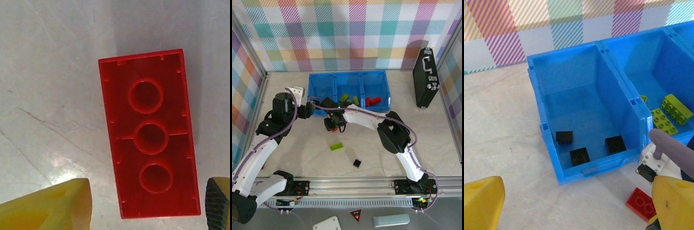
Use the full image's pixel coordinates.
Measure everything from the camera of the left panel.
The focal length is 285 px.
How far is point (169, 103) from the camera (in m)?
0.106
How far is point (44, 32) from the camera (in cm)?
13.0
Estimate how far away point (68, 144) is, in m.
0.136
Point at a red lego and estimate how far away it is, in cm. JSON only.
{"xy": [152, 132], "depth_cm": 10.9}
